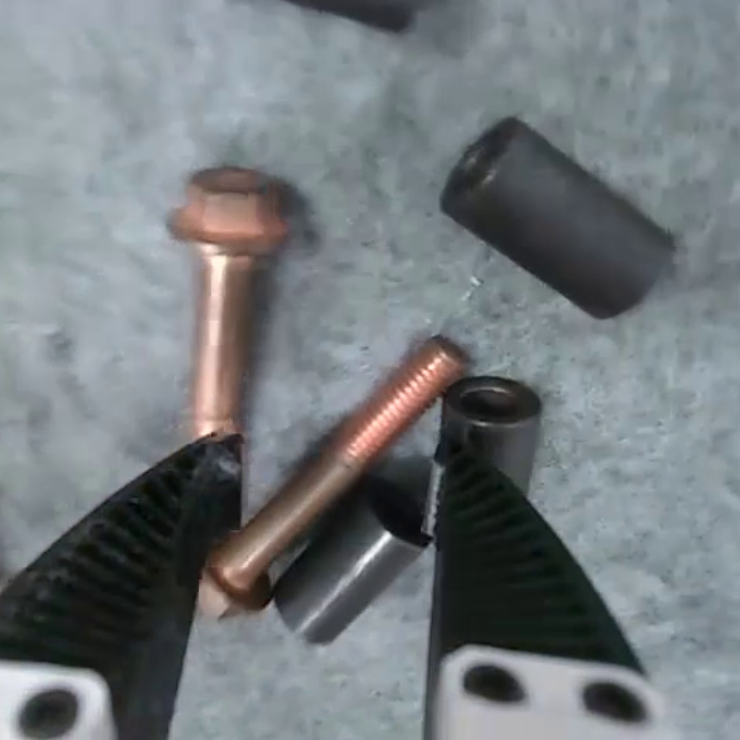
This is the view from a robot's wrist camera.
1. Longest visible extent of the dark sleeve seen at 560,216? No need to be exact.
0.04 m
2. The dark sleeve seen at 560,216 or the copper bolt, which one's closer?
the dark sleeve
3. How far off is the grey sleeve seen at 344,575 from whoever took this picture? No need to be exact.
0.14 m
